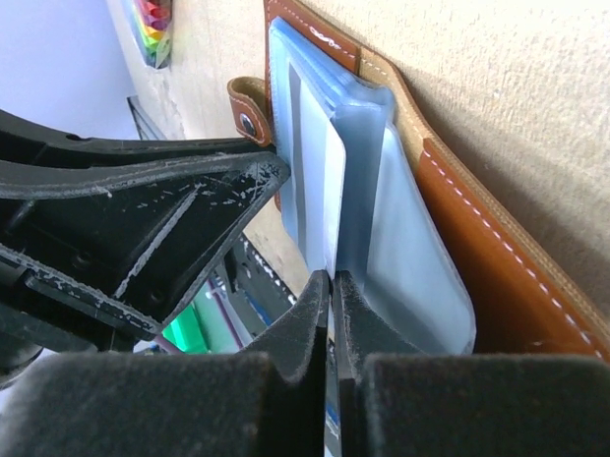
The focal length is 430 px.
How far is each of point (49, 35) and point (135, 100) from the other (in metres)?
0.12

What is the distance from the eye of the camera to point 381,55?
0.365 ft

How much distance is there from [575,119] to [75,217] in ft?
0.50

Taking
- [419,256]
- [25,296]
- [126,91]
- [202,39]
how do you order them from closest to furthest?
1. [419,256]
2. [25,296]
3. [202,39]
4. [126,91]

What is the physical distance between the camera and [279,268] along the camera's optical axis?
271 millimetres

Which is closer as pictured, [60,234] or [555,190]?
[555,190]

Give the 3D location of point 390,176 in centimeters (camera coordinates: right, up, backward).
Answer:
(2.2, 1.4, -11.1)

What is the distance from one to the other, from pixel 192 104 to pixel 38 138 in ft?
0.54

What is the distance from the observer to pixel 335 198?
125 mm

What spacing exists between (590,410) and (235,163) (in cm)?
14.4

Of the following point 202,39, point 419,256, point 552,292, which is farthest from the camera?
point 202,39

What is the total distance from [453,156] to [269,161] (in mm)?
85

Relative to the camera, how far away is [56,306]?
0.532 ft

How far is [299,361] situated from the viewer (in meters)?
0.07

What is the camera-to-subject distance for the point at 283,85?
0.14m

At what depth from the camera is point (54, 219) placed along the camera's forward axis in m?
0.15

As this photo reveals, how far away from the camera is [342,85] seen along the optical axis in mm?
112

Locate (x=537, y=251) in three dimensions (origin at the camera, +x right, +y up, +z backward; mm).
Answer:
(47, -5, -82)

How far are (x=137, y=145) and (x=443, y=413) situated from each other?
0.17 m

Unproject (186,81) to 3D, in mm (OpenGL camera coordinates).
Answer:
(-84, 105, -312)

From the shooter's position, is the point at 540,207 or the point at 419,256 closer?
the point at 540,207

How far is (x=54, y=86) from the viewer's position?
58.6cm

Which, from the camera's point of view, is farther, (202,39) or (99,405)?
(202,39)
